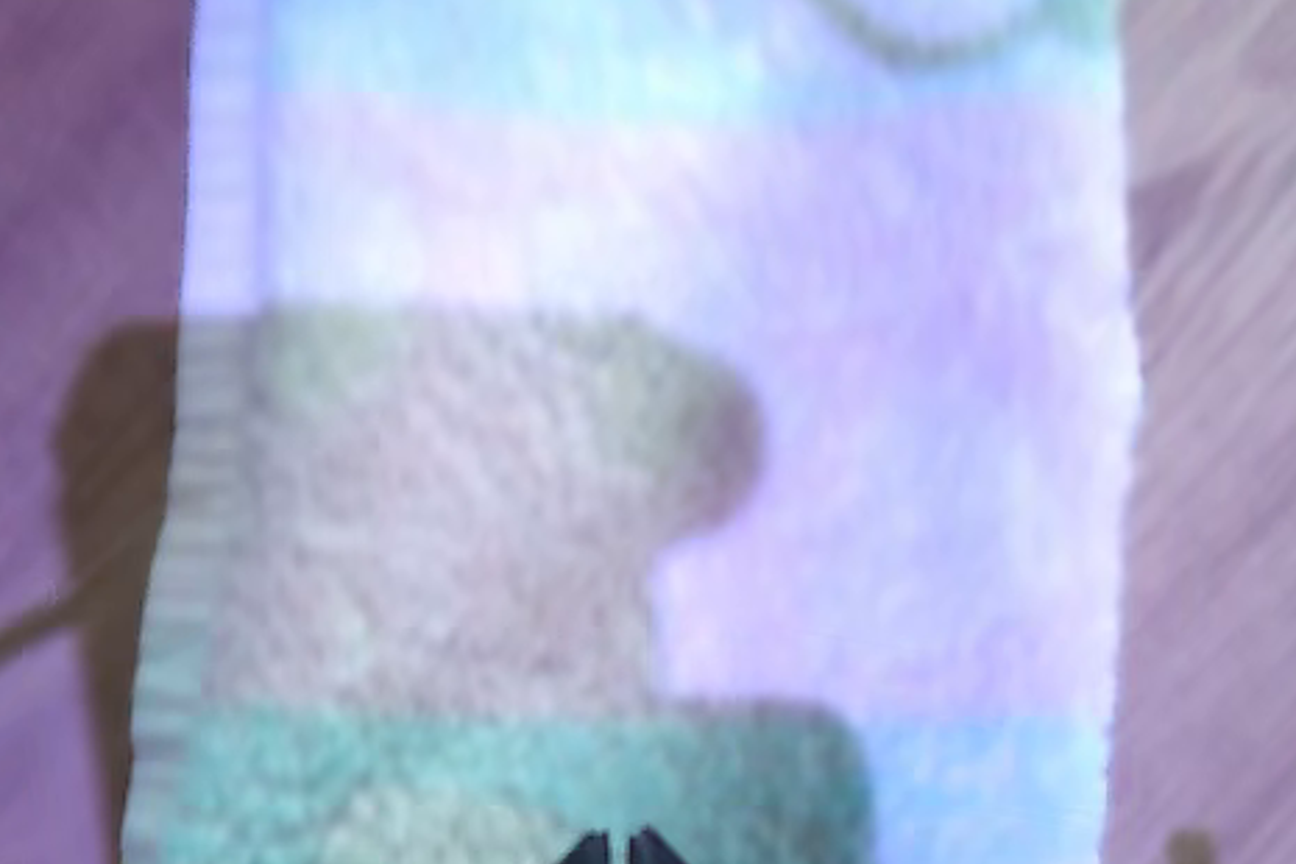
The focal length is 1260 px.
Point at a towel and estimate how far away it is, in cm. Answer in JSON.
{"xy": [642, 469], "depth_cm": 16.0}
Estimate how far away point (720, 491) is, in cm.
15.9
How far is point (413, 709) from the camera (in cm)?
15.2
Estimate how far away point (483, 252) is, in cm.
16.4
